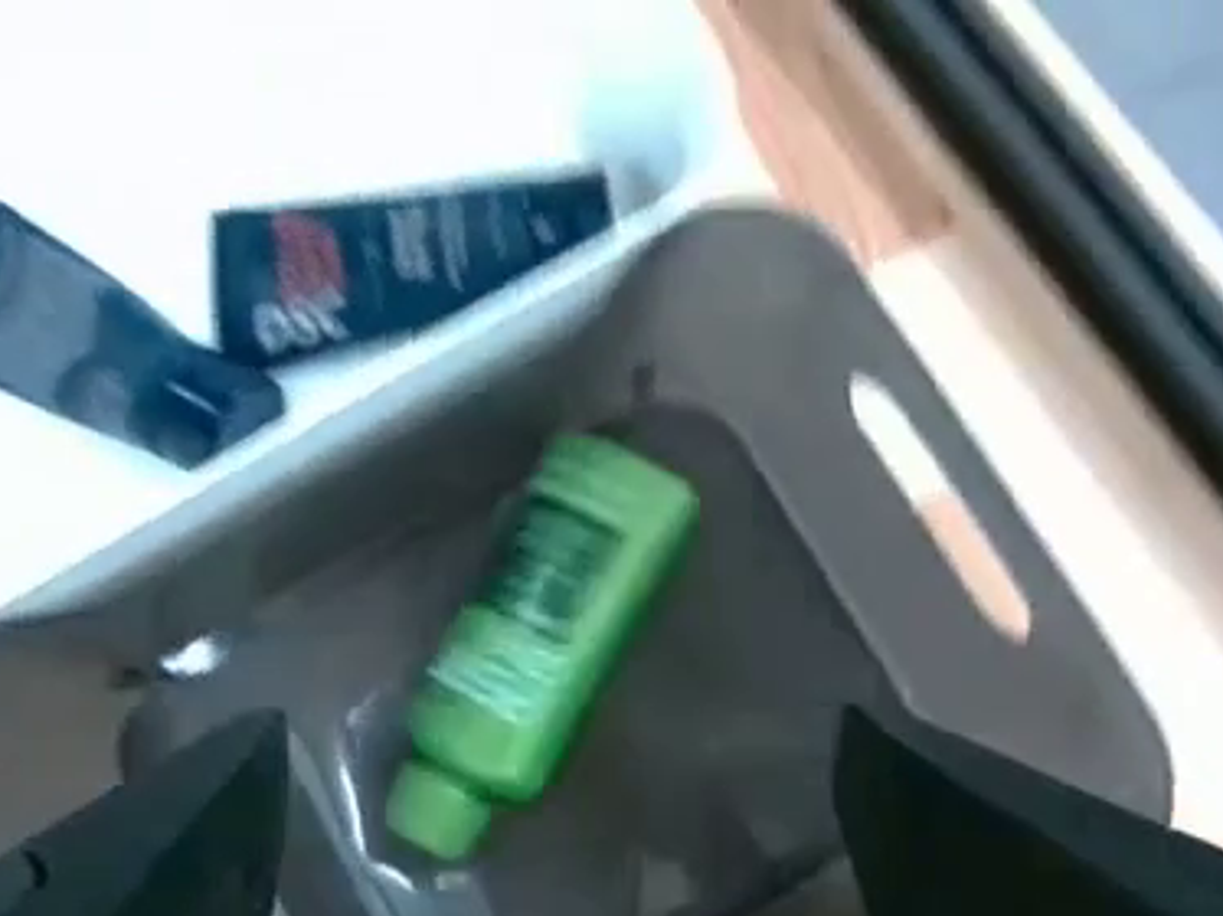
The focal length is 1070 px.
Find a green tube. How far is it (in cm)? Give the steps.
Position in the image: (541, 639)
Edges: (416, 849), (642, 454)
Apparent span = sqrt((642 - 416)^2 + (849 - 454)^2) = 455 px
True span ≈ 10.3 cm
Depth = focal length * true span / apparent span = 1070 * 10.3 / 455 = 24.2 cm
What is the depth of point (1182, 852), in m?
0.072
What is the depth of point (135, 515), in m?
0.192
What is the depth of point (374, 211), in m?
0.261
